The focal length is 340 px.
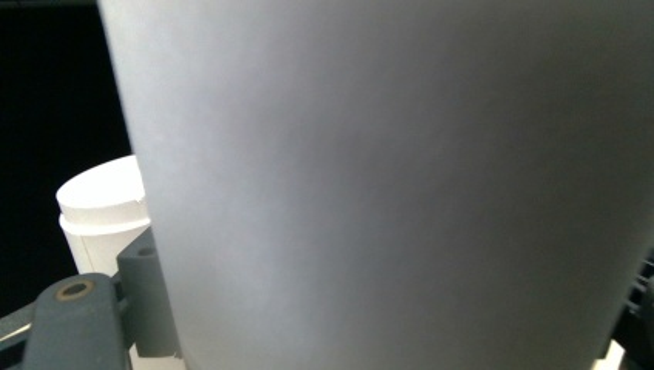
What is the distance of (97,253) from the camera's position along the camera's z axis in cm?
12.4

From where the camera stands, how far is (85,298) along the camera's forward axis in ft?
0.221

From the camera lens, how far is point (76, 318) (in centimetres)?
6.2

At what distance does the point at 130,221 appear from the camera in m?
0.125

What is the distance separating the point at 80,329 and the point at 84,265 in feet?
0.267

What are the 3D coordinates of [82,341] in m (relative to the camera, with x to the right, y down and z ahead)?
(-0.042, 0.027, 0.058)

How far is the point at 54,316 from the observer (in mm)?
62

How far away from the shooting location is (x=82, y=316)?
2.46 inches

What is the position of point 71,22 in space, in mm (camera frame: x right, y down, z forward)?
(-668, -426, 873)

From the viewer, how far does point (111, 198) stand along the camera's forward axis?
0.405 feet

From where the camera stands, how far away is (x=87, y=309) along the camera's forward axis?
64 millimetres

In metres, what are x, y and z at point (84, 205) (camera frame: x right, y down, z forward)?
(-0.087, 0.008, 0.120)

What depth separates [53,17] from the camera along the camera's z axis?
84.6 centimetres
